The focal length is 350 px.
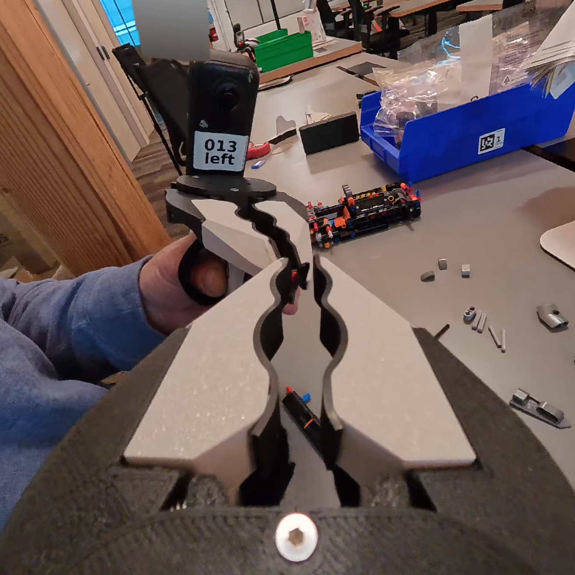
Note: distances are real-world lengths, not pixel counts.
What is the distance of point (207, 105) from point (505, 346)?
0.311 metres

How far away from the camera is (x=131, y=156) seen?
14.953ft

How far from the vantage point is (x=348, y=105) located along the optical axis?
41.45 inches

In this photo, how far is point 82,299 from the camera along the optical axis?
32.8 centimetres

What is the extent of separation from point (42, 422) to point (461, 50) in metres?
0.625

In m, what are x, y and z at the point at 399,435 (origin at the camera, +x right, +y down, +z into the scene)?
(0.022, 0.028, 0.066)

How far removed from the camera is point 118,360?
1.110 feet

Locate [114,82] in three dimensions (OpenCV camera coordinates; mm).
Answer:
(-2134, -2550, 4526)

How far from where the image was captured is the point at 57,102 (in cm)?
61.0

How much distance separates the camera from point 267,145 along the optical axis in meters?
0.899

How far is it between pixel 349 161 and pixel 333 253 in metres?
0.314

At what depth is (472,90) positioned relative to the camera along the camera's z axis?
0.498 meters

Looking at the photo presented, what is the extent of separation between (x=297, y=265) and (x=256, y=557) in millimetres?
132

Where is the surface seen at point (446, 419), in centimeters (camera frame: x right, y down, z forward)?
(3.2, 2.6, 6.9)

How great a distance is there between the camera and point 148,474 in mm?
61

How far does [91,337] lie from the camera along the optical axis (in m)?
0.325

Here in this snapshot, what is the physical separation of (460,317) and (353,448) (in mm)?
320
